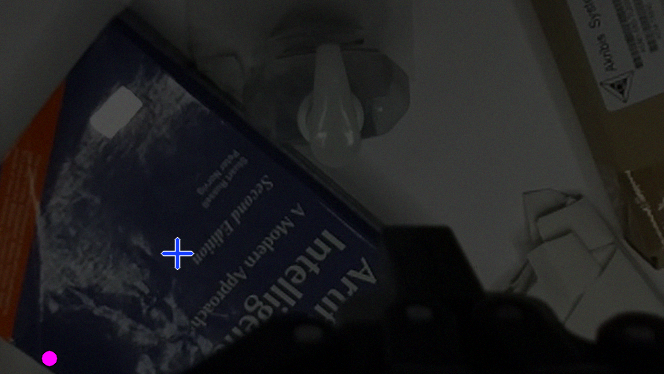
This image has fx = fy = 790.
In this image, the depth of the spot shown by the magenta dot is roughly forty-three centimetres.
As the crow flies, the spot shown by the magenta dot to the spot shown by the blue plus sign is ten centimetres.
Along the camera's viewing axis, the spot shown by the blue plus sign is forty-two centimetres out.
